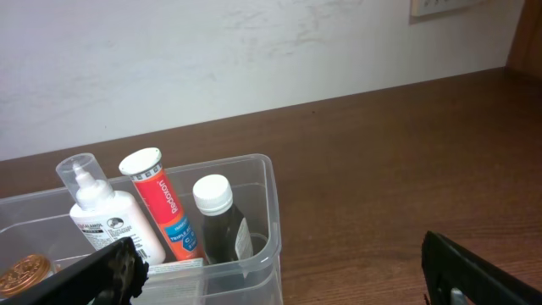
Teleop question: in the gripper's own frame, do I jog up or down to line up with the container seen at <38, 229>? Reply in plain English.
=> For pointing at the container seen at <38, 229>, the required vertical shift in the tool frame is down.
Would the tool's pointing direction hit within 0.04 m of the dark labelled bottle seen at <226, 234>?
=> no
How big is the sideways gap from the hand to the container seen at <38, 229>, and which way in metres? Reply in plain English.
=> I'd say 0.265 m to the left.
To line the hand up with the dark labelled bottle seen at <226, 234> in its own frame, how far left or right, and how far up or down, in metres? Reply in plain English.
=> It's 0.036 m to the left and 0.087 m down in the gripper's frame.
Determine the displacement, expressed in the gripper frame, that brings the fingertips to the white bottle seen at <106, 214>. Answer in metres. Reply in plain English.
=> Measured from the fingertips in the gripper's frame, the white bottle seen at <106, 214> lies 0.148 m to the left, 0.084 m down and 0.128 m forward.
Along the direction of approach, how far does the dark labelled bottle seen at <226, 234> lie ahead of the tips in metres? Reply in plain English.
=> Close to 0.108 m.
